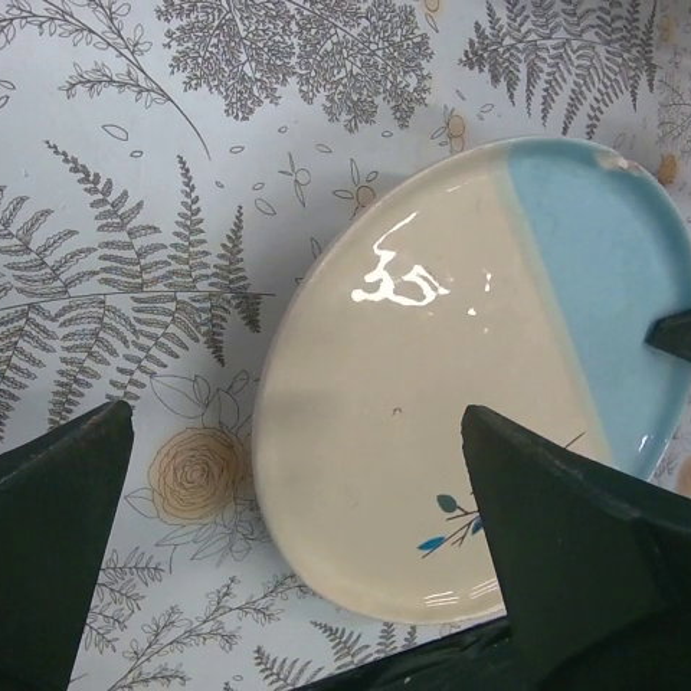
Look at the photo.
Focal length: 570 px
For the fingertips to be even with the plate near 506,284, the arm must advance 0.076 m.
Seen from the wrist camera, the plate near 506,284 is offset from the fingertips by 0.079 m to the right.
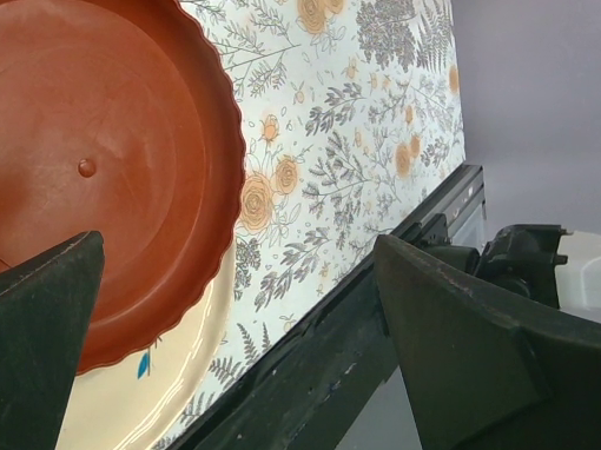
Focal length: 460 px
For the fingertips to be even with the red-brown plate near 53,100, the arm must advance 0.072 m.
Seen from the wrist camera, the red-brown plate near 53,100 is offset from the fingertips by 0.079 m to the left.
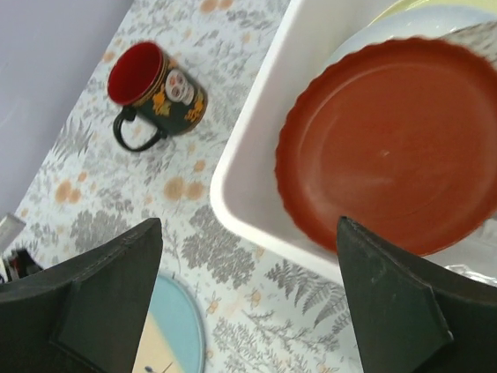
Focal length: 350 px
For the fingertips to be even with the plate near 407,130, the arm must advance 0.115 m.
Seen from the wrist camera, the plate near 407,130 is offset from the fingertips by 0.117 m to the right.
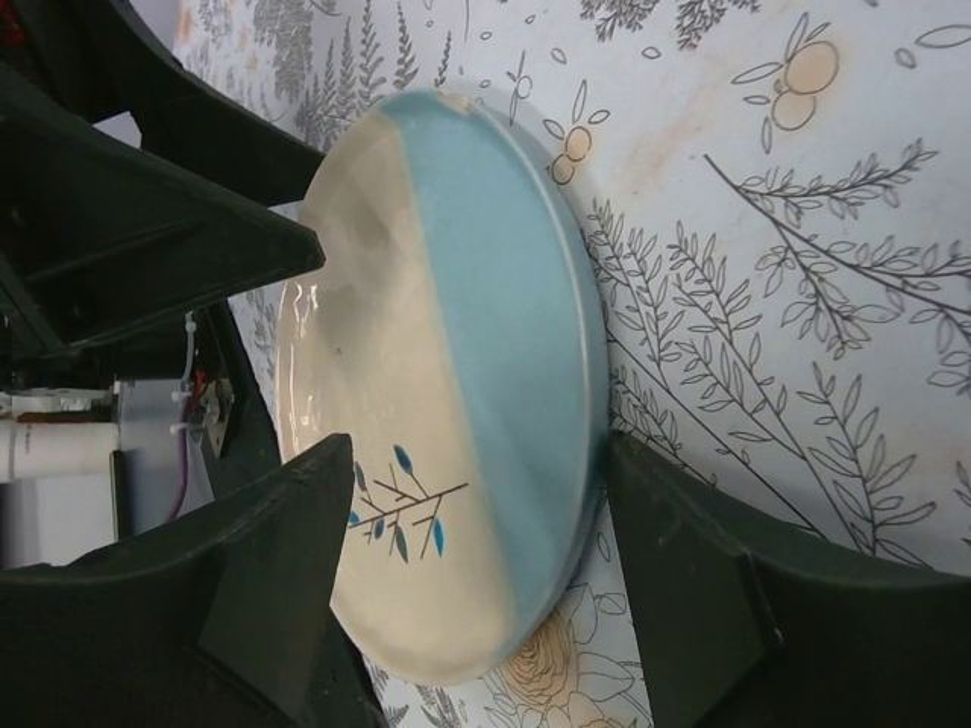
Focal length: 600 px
For the fingertips to be even with the plate near 443,342, the arm must advance 0.056 m.
Seen from the wrist camera, the plate near 443,342 is offset from the fingertips by 0.013 m to the left.
